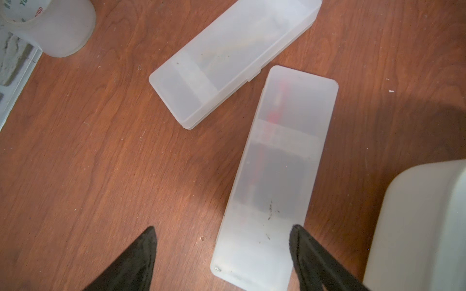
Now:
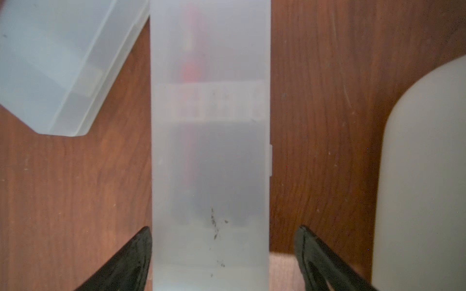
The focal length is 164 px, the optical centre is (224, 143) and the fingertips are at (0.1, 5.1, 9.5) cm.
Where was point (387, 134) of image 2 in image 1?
[387, 194]
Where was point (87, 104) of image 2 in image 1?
[203, 114]
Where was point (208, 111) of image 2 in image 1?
[282, 143]
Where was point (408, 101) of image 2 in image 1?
[402, 177]
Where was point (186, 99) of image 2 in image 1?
[270, 131]
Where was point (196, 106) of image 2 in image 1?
[275, 138]
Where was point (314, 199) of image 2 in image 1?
[332, 222]
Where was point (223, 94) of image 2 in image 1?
[292, 136]
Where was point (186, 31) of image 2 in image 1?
[279, 95]
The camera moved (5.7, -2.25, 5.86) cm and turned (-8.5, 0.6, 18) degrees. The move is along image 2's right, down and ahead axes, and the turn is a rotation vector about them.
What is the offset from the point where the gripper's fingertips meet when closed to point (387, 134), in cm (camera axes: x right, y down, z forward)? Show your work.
In image 1: (387, 194)
Lens distortion: small, but non-square pixels can throw off triangulation
Estimated depth ≈ 9.4 cm
Right of the camera ≈ 9.4 cm
Down from the camera ≈ -0.4 cm
Offset = (right, down, depth) - fingertips = (9.4, -0.4, 9.4) - (0.1, 5.1, 9.5) = (9.3, -5.5, -0.1) cm
Between the fingers? no
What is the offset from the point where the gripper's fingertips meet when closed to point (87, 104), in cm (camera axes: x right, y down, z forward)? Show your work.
In image 1: (203, 114)
Lens distortion: small
Without the rotation = (203, 114) rotated by (8.5, -0.6, -18) degrees = (188, 97)
Shift in x = 188 - 87 = 101 px
Pixels from centre = 188 - 224 = -36 px
Depth = (focal length * move right - pixels from centre * move ahead) / shift = (164 * 5.7 - (-36) * 5.86) / 101 = (934.8 - (-210.96)) / 101 = 1145.76 / 101 = 11.3 cm
Right of the camera ≈ -9.5 cm
Down from the camera ≈ -2.5 cm
Offset = (right, down, depth) - fingertips = (-9.5, -2.5, 11.3) - (0.1, 5.1, 9.5) = (-9.6, -7.6, 1.8) cm
Between the fingers? no
